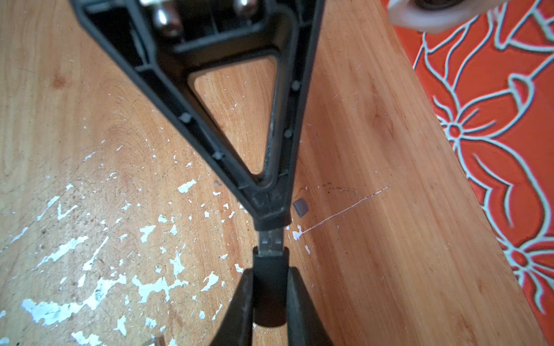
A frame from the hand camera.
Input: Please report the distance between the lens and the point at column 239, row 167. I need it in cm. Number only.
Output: 7.3
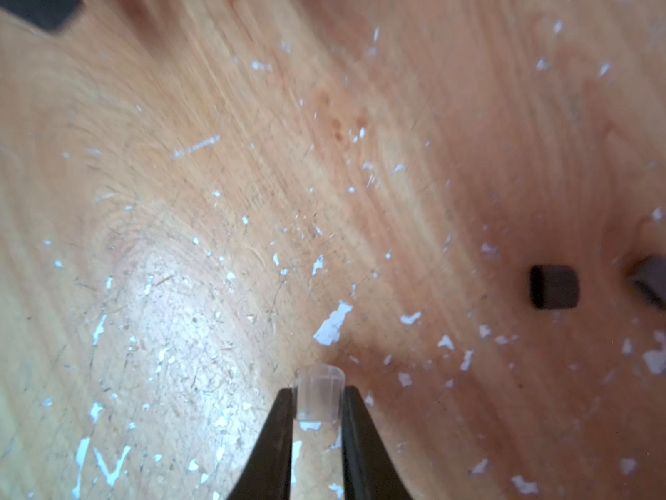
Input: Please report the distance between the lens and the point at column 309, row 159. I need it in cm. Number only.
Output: 12.4
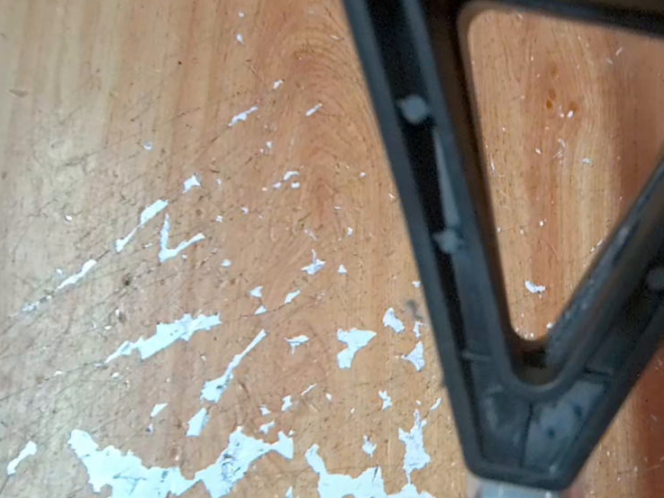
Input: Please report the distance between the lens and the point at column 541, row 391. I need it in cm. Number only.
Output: 7.9
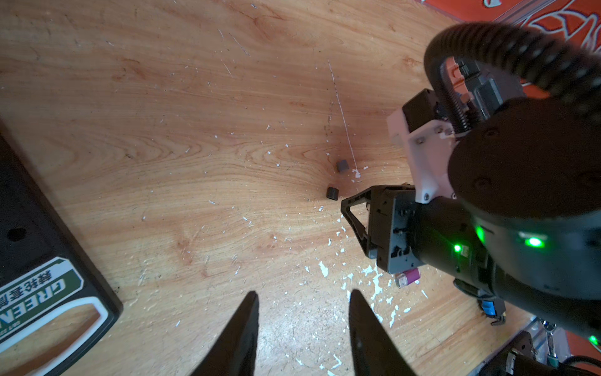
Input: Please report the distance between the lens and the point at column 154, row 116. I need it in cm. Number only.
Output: 21.8
